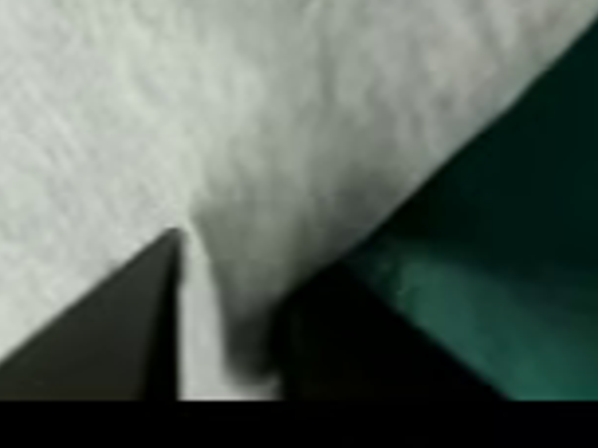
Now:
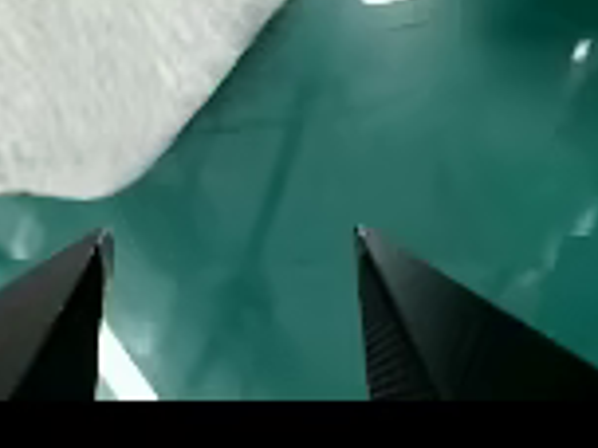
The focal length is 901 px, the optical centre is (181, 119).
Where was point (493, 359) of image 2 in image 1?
on the gripper
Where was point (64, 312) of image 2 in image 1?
on the gripper
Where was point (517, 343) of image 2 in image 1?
on the gripper
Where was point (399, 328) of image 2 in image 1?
on the gripper
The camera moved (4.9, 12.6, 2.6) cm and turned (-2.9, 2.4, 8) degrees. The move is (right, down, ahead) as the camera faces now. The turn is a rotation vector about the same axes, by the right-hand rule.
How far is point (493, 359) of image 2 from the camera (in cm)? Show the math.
In image 1: it moves with the camera, so can't triangulate
Depth by eye ≈ 11.9 cm
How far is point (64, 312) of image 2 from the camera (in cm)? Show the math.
In image 1: it moves with the camera, so can't triangulate
Depth by eye ≈ 13.3 cm
